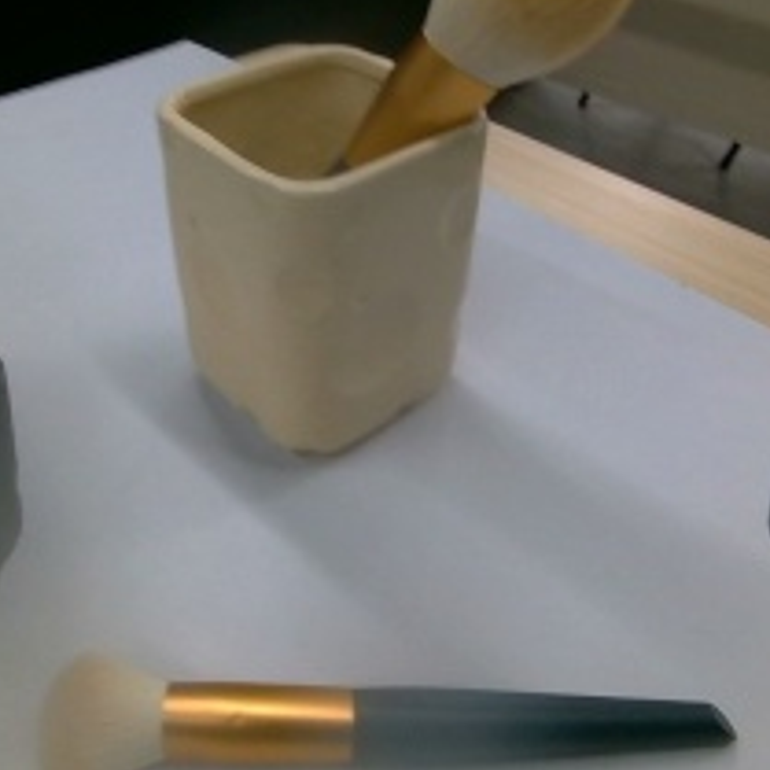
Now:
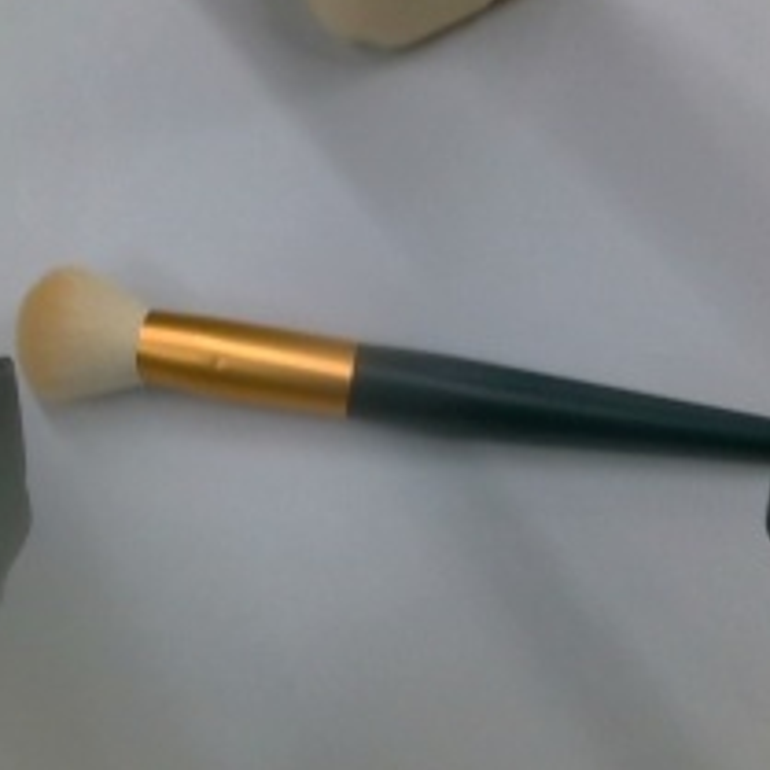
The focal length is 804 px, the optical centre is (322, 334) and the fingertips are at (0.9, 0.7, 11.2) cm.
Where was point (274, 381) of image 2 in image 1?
[286, 732]
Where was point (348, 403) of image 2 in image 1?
[352, 745]
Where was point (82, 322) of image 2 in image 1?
[110, 701]
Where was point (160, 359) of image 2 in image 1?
[183, 725]
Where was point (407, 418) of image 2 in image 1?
[405, 751]
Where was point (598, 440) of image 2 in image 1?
[568, 745]
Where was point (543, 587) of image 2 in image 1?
out of view
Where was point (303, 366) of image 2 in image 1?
[310, 715]
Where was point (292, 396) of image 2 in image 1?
[303, 744]
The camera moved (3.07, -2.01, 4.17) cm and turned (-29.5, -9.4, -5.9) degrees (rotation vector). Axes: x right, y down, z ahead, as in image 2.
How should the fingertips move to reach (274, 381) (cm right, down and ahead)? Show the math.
In image 1: (286, 732)
Lens distortion: small
Corrected for the turn = (286, 732) rotated by (29.5, 9.4, 5.9) degrees = (402, 291)
Parallax in x = 402 - 274 = 128 px
Pixels from centre = 402 - 322 = 80 px
Depth = (focal length * move right - pixels from centre * move ahead) / parallax = (804 * 3.07 - 80 * 4.17) / 128 = (2468.28 - 333.6) / 128 = 2134.68 / 128 = 16.7 cm
Right of the camera = (x - centre x) * depth / focal length = (274 - 322) * 16.7 / 804 = -1.0 cm
Down from the camera = (y - centre y) * depth / focal length = (381 - 334) * 16.7 / 804 = 1.0 cm
Offset = (right, down, depth) - fingertips = (-1.0, 1.0, 16.7) - (0.9, 0.7, 11.2) = (-1.9, 0.3, 5.5) cm
Between the fingers? no
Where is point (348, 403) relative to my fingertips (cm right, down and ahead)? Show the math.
In image 1: (352, 745)
Lens distortion: small
Corrected for the turn = (352, 745) rotated by (29.5, 9.4, 5.9) degrees = (460, 310)
Parallax in x = 460 - 348 = 112 px
Pixels from centre = 460 - 322 = 138 px
Depth = (focal length * move right - pixels from centre * move ahead) / parallax = (804 * 3.07 - 138 * 4.17) / 112 = (2468.28 - 575.46) / 112 = 1892.82 / 112 = 16.9 cm
Right of the camera = (x - centre x) * depth / focal length = (348 - 322) * 16.9 / 804 = 0.5 cm
Down from the camera = (y - centre y) * depth / focal length = (403 - 334) * 16.9 / 804 = 1.5 cm
Offset = (right, down, depth) - fingertips = (0.5, 1.5, 16.9) - (0.9, 0.7, 11.2) = (-0.4, 0.8, 5.7) cm
Between the fingers? no
